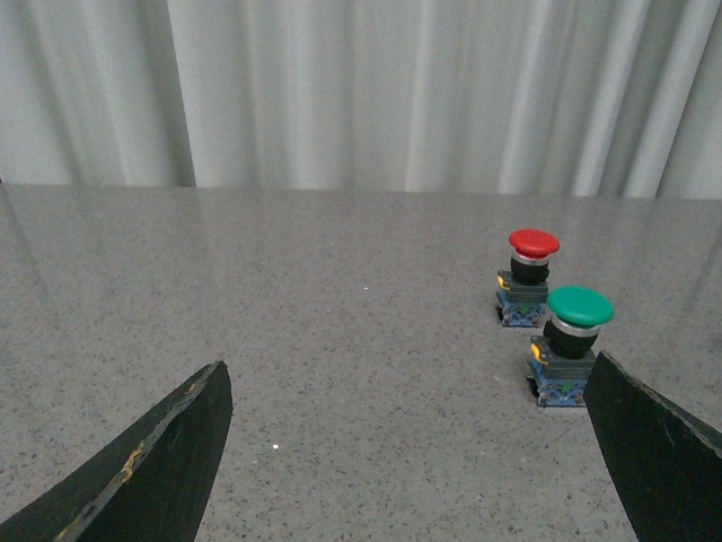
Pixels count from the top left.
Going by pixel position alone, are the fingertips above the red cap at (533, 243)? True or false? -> False
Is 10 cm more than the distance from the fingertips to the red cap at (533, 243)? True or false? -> False
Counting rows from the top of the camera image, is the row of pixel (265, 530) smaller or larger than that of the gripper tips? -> Larger
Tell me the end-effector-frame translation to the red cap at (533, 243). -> Right: 12.4 cm, down: 8.5 cm, forward: 23.7 cm
